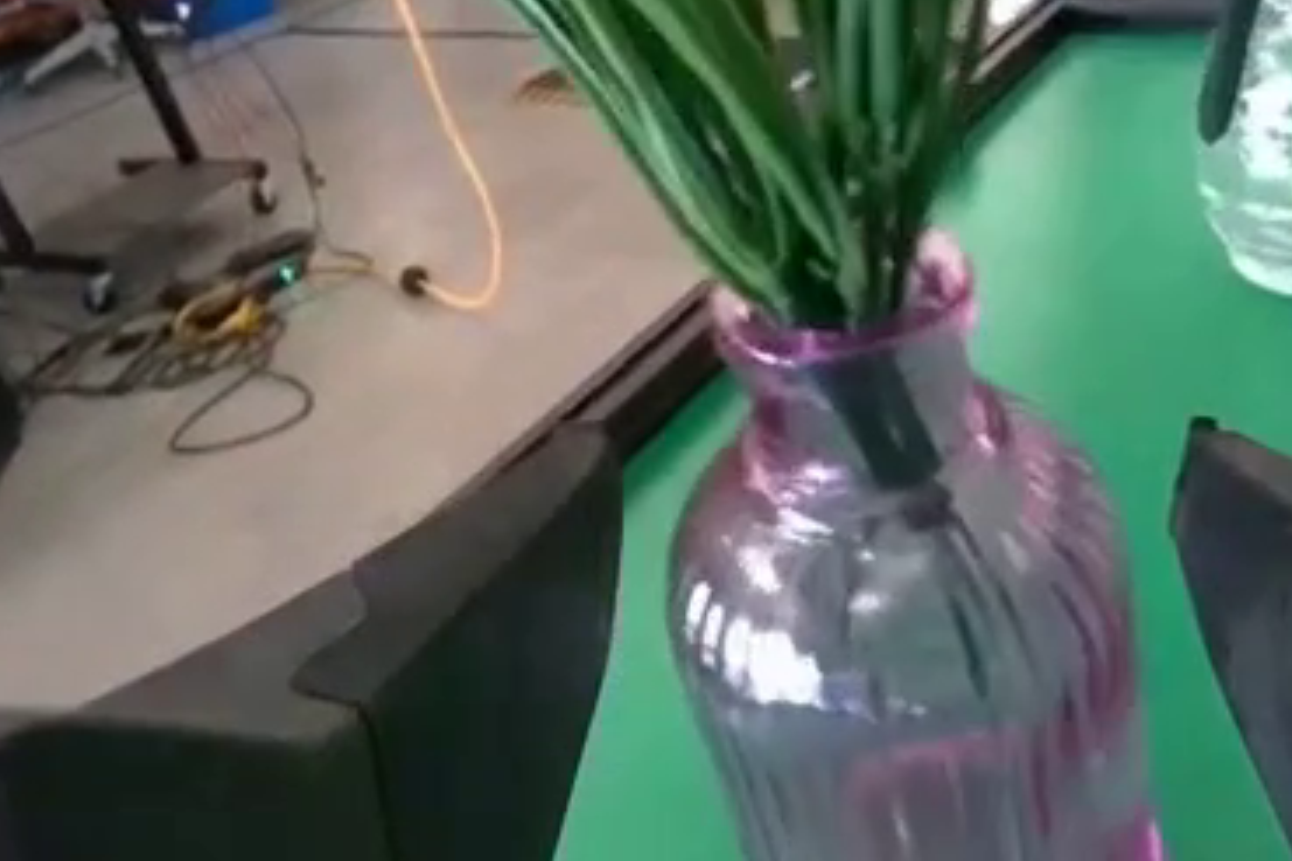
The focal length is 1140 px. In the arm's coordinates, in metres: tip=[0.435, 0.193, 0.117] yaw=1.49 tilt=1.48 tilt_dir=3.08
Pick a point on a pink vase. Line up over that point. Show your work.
Pink vase: at (898, 656)
Spot straight below the gripper: (960, 786)
Gap right in the picture ≈ -0.005 m
Gap up in the picture ≈ 0.007 m
Picture right, in the arm's axes = (cos(yaw), sin(yaw)) = (cos(1.49), sin(1.49)) = (0.081, 0.997)
Picture up, in the arm's axes = (-sin(yaw), cos(yaw)) = (-0.997, 0.081)
Move = gap right × picture right + gap up × picture up = -0.005 × (0.081, 0.997) + 0.007 × (-0.997, 0.081) = (-0.007, -0.004) m
Target = tip + move = (0.435, 0.193) + (-0.007, -0.004) = (0.428, 0.189) m
Length of the move = √((-0.007)² + (-0.004)²) = 0.008 m
Already lined up (within 0.02 m)? 0.008 < 0.02, so yes
